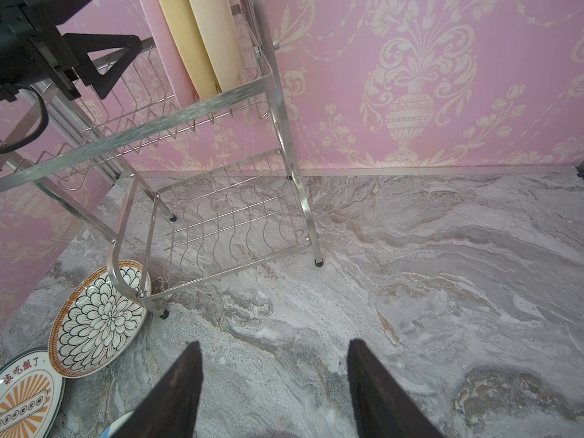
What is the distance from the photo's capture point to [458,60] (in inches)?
15.84

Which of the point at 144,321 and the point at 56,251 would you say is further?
the point at 56,251

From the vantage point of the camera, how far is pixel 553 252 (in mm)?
409

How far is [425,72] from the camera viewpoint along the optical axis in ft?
1.388

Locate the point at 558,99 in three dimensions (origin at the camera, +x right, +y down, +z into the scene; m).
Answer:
(0.427, -0.181, 0.425)

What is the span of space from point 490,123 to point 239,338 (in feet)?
1.879

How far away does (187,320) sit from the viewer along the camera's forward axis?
44.7cm

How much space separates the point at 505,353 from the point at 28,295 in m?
1.011

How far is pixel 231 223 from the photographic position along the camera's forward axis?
0.560 meters

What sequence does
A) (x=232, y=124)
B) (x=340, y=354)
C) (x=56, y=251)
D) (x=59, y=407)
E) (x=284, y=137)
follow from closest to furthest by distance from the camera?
(x=340, y=354) < (x=284, y=137) < (x=59, y=407) < (x=232, y=124) < (x=56, y=251)

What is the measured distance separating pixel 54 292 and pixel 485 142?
3.225 ft

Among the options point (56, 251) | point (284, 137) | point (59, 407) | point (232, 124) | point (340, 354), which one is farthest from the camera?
point (56, 251)

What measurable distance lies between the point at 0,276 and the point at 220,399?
64.1 centimetres

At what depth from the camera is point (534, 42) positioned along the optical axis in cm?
37.3

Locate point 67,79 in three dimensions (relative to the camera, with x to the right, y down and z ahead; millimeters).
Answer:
(-228, -133, 230)

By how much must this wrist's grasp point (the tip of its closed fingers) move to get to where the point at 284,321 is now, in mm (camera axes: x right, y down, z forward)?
(-6, 113, 322)

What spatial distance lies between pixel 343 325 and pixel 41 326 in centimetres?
63.5

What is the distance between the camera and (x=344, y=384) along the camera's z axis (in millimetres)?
80

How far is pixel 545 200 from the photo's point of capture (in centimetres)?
46.0

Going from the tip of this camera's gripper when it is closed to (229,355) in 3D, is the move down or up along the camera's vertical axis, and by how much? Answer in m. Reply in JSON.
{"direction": "down", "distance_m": 0.160}

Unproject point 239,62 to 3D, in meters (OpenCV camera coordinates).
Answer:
(-0.051, -0.141, 0.230)

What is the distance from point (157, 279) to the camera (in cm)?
51.1

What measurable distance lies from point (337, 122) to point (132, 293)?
1.589 ft

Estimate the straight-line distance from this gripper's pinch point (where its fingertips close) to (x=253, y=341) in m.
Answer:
0.347

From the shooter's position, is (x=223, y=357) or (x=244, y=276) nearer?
(x=223, y=357)

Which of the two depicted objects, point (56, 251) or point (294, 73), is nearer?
point (294, 73)

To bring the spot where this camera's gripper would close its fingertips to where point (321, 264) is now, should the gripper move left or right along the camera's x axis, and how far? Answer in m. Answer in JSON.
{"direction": "right", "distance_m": 0.060}
